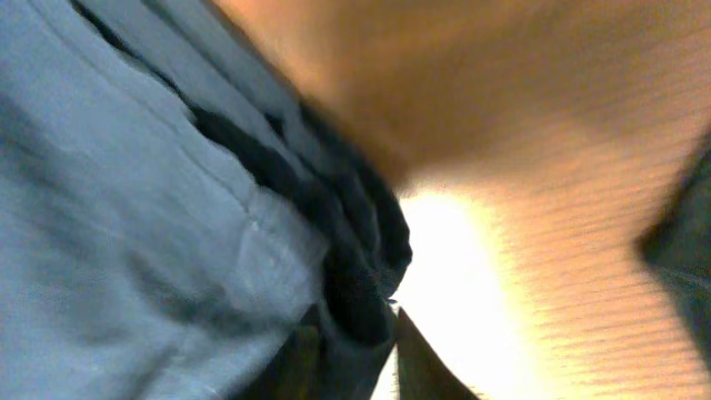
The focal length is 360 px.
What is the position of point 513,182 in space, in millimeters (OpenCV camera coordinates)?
(53, -5, 118)

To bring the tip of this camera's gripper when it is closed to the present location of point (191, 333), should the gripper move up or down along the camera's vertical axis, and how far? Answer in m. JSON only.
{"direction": "down", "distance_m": 0.022}

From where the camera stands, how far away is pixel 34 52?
0.118m

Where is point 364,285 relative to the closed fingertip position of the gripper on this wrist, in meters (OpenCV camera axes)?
(0.005, -0.004, 0.034)

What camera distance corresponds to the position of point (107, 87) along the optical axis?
0.119m

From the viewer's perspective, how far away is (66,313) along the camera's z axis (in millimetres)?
158

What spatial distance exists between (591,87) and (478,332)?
95 millimetres

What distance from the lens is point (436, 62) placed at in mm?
108

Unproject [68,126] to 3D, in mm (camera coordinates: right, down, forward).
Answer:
(-100, -26, 126)

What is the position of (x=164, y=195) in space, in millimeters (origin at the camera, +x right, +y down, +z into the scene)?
(-68, -1, 130)

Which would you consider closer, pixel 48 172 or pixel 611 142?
pixel 611 142

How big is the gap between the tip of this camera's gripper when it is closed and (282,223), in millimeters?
47

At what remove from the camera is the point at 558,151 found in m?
0.112

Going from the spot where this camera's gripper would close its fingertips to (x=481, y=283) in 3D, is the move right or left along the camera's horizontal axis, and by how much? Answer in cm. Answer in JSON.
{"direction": "right", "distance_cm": 4.8}

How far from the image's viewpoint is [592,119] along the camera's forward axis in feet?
0.353

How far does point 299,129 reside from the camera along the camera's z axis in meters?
0.116

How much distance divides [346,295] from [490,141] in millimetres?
72

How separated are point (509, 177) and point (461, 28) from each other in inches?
1.91

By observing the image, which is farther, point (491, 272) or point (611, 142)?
point (491, 272)

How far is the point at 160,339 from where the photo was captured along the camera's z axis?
15.6 centimetres

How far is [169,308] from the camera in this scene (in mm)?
148

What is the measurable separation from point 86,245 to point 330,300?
0.102m

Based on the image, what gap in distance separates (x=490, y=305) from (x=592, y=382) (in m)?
0.055

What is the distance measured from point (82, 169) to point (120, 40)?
1.99 inches
